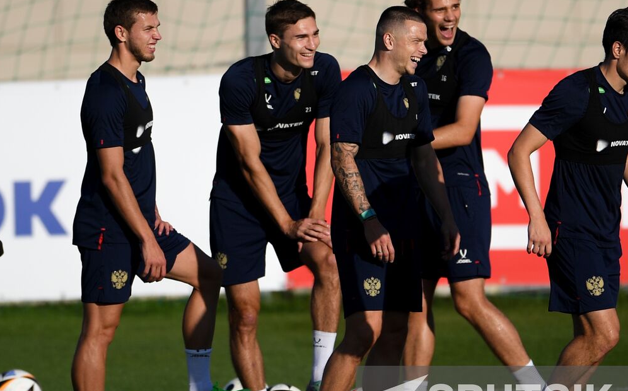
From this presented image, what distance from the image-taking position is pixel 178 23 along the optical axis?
2919 centimetres

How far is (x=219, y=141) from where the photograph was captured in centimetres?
1341

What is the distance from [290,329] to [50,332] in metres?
2.40

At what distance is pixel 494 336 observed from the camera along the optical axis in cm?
1231

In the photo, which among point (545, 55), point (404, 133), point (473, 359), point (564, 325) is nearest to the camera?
point (404, 133)

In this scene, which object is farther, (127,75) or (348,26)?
(348,26)

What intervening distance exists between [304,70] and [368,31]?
51.8 ft

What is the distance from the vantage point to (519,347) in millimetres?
12229

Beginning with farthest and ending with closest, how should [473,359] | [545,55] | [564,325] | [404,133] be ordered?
[545,55], [564,325], [473,359], [404,133]

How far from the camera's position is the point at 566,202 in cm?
1154

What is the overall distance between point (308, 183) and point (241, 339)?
1092cm

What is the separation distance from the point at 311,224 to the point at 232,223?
1132mm

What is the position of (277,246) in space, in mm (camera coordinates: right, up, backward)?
(-215, -304, -13538)

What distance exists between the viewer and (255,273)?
525 inches

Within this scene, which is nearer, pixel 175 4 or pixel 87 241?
pixel 87 241

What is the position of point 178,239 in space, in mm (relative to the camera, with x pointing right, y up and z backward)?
(-756, -247, -12720)

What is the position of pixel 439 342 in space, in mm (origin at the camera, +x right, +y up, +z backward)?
(1110, -1294, -20154)

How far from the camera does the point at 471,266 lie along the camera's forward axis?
12.7 m

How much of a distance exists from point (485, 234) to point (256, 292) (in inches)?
55.4

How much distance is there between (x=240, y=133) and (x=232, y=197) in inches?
26.3

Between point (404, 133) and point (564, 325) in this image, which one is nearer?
point (404, 133)

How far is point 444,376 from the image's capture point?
52.4 ft

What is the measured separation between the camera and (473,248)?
42.0 ft
